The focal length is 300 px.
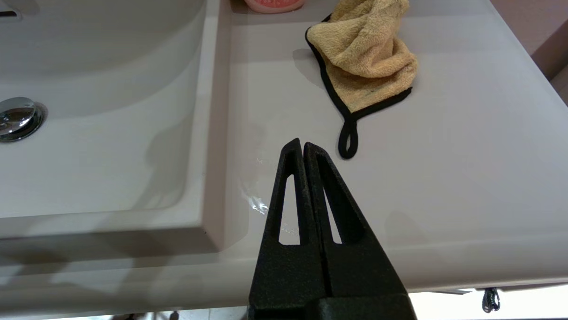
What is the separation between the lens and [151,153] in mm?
328

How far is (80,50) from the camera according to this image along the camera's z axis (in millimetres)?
422

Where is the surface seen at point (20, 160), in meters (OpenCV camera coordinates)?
(-0.321, 0.001, 0.362)

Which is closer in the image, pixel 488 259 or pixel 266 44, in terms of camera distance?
pixel 488 259

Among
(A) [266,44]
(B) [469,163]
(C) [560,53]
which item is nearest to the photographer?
(B) [469,163]

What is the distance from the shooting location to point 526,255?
0.253 m

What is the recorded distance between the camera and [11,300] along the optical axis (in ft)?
0.821

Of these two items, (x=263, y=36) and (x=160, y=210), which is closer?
(x=160, y=210)

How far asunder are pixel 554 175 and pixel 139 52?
1.628 feet

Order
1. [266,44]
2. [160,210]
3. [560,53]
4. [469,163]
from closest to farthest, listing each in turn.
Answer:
[160,210], [469,163], [266,44], [560,53]

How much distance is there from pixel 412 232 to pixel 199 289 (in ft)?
0.614

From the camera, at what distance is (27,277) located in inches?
9.94

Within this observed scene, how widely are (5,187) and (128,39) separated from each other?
231 millimetres

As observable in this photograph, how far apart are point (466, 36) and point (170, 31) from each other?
387 mm

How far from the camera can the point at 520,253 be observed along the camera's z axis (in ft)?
0.833

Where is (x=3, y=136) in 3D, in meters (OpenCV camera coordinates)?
(-0.354, -0.030, 0.376)

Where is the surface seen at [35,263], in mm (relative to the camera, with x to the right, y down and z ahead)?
(-214, 89, 255)

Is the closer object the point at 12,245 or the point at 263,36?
the point at 12,245

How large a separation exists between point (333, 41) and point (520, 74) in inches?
9.07

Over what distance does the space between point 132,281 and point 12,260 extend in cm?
10.1

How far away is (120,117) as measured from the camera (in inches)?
14.72

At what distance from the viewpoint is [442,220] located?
266mm

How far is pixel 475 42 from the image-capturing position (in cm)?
38.4
